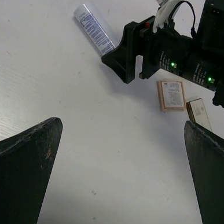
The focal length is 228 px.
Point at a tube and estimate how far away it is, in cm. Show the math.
Position in the image: (94, 28)
Endpoints: (86, 33), (105, 21)
Size in the image = √((105 − 86)² + (33 − 21)²) = 22 px
Actual size ≈ 4.2 cm
Distance = focal length × actual size / size in the image = 228 × 4.2 / 22 = 43.5 cm
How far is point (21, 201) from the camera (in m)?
0.098
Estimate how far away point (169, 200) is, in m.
0.465
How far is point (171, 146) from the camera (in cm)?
49.6
